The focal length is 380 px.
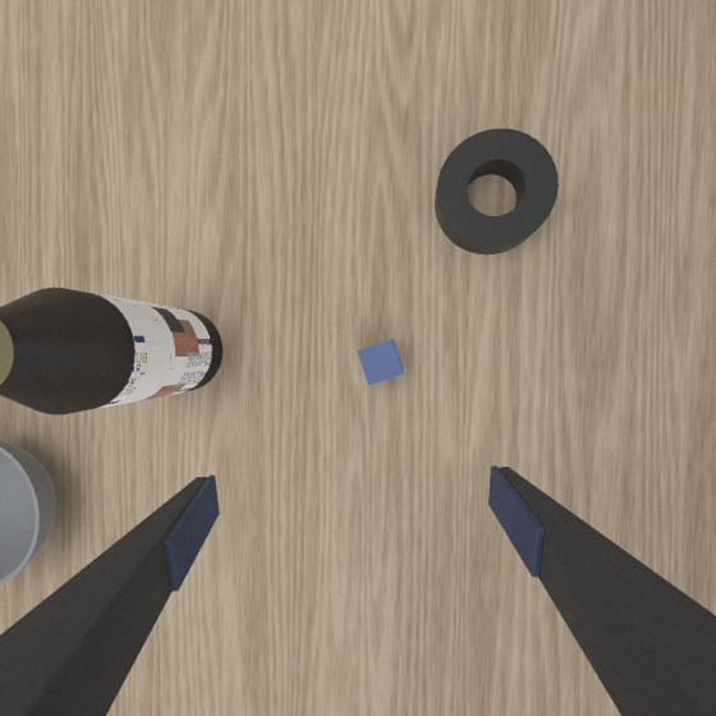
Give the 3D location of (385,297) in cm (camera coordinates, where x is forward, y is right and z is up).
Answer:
(24.3, 1.8, 3.9)

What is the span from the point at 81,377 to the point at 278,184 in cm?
16.8

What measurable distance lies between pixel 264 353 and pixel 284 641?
0.650ft

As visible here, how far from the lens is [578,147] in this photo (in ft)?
0.739

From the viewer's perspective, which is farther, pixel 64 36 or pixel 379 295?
pixel 64 36

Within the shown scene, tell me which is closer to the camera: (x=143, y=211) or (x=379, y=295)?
(x=379, y=295)

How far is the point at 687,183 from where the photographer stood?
218mm

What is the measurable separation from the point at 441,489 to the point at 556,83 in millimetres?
258

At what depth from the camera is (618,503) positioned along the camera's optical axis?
0.744 feet

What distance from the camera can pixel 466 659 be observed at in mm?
242

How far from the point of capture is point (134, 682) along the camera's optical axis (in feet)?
0.903

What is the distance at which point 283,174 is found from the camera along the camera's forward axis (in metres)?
0.251

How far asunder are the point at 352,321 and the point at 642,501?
0.679ft

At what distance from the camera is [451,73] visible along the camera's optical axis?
234 millimetres

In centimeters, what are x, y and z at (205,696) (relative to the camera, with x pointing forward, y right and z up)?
(26.8, -10.9, -24.1)

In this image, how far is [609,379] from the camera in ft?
0.741

